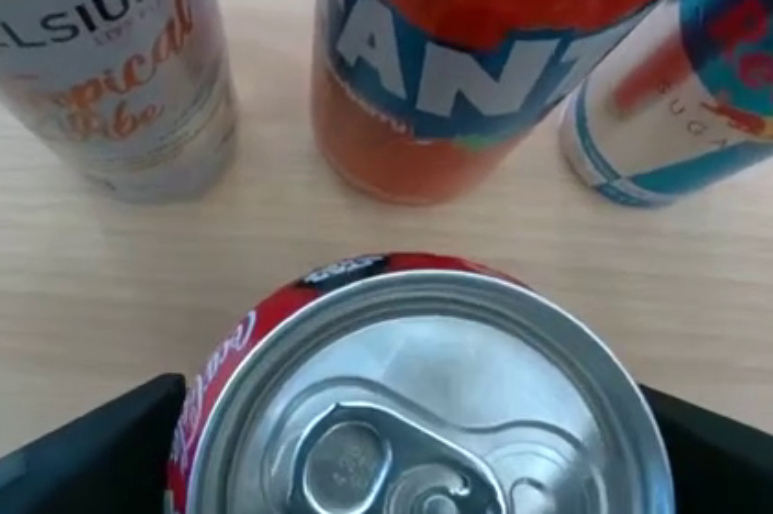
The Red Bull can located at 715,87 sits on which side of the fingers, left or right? The answer is right.
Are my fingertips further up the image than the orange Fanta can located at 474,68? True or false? False.
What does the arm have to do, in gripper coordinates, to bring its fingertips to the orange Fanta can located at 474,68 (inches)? You'd move 0.5 inches to the right, 2.3 inches up and 0.6 inches forward.
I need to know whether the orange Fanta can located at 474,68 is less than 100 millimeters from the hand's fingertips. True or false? True.
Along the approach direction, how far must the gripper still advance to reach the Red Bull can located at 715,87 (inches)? Close to 2.0 inches.
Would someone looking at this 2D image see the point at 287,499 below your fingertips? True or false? True.
